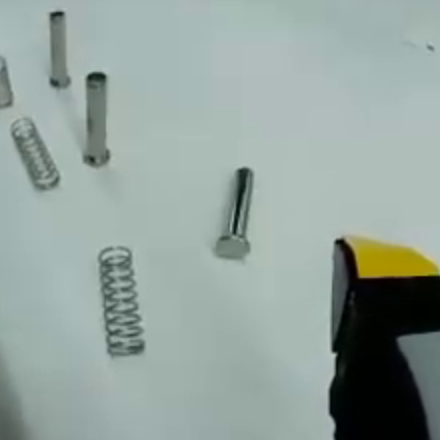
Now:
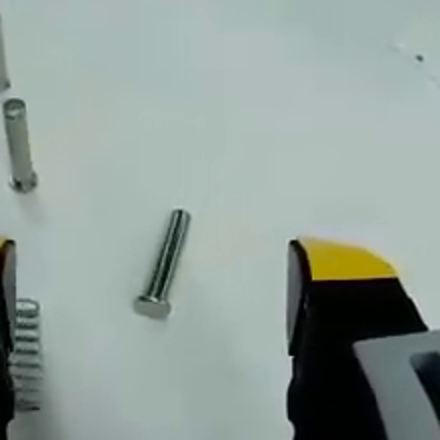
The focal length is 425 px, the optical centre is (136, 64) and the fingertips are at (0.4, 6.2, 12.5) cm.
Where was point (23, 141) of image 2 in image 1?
[101, 115]
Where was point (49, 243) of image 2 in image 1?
[128, 203]
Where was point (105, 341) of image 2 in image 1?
[187, 283]
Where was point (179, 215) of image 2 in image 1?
[243, 172]
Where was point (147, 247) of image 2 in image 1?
[218, 200]
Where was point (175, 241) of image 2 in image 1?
[243, 192]
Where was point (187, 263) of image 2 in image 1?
[255, 214]
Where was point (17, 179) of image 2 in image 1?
[90, 155]
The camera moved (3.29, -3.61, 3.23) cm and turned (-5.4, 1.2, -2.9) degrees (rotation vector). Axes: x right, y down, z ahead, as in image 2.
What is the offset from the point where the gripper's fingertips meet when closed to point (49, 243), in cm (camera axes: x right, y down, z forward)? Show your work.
Same point in image 1: (128, 203)
Lens distortion: too large to triangulate
Estimated depth ≈ 19.9 cm
Right of the camera ≈ -4.4 cm
Down from the camera ≈ 9.1 cm
Offset = (right, down, depth) - fingertips = (-4.4, 9.1, 19.9) - (0.4, 6.2, 12.5) = (-4.8, 2.9, 7.4) cm
Between the fingers? no
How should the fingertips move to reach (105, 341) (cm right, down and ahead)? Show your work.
Same point in image 1: (187, 283)
Lens distortion: too large to triangulate
Estimated depth ≈ 15.9 cm
Right of the camera ≈ -1.4 cm
Down from the camera ≈ 12.3 cm
Offset = (right, down, depth) - fingertips = (-1.4, 12.3, 15.9) - (0.4, 6.2, 12.5) = (-1.8, 6.1, 3.4) cm
Between the fingers? no
